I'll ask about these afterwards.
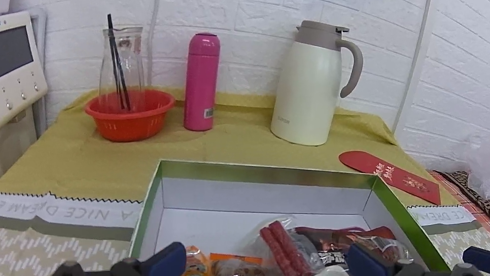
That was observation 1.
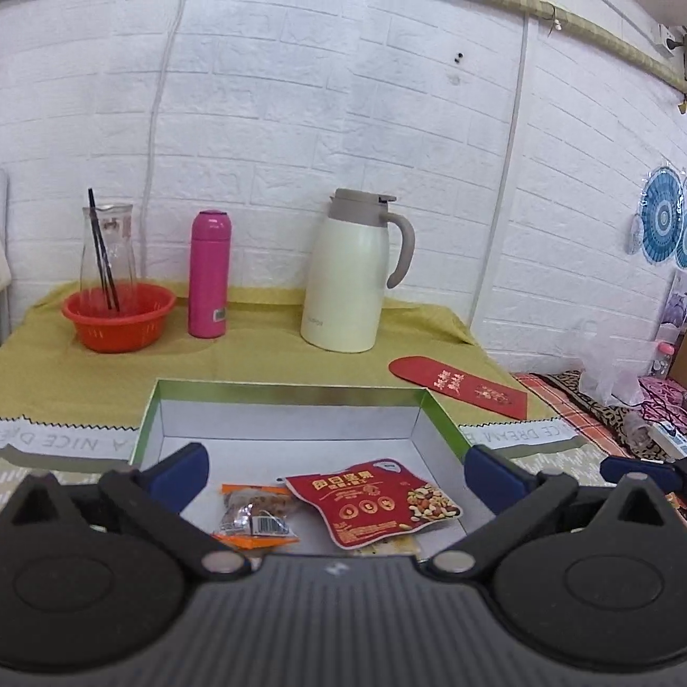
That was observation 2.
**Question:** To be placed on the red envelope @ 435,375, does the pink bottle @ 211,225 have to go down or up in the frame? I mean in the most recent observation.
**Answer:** Down

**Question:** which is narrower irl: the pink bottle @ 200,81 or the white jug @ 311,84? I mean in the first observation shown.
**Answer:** The pink bottle

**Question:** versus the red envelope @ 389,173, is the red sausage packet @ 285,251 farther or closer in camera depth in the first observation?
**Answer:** Closer

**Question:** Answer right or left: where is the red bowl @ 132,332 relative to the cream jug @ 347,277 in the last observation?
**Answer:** Left

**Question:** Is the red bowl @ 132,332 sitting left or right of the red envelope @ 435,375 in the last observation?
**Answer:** Left

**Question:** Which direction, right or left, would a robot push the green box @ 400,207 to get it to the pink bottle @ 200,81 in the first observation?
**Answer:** Left

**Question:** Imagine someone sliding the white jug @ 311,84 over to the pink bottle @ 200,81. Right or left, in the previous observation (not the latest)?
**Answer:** Left

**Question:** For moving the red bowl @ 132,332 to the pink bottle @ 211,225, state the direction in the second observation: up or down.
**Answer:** Up

